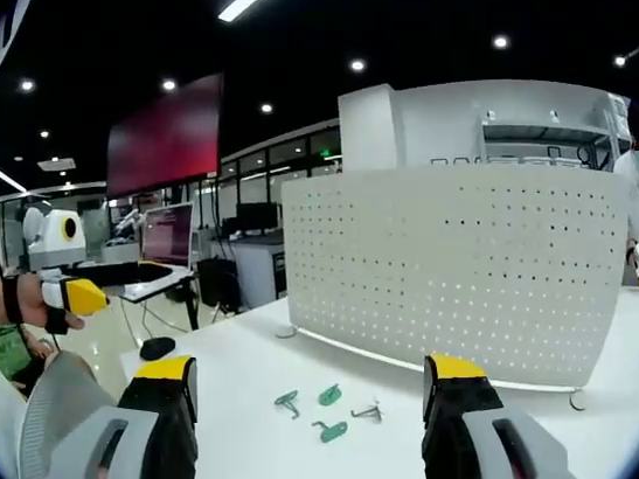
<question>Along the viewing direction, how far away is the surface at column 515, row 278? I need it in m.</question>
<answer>0.287 metres</answer>
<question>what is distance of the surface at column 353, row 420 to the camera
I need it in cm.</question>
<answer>29.6 centimetres</answer>
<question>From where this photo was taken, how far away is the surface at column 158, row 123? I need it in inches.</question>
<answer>25.6 inches</answer>
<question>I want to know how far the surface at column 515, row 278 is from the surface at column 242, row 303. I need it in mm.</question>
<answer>2730 millimetres</answer>
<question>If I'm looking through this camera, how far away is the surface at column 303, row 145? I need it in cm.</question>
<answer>417.1 centimetres</answer>
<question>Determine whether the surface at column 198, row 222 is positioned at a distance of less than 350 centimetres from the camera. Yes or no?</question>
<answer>no</answer>
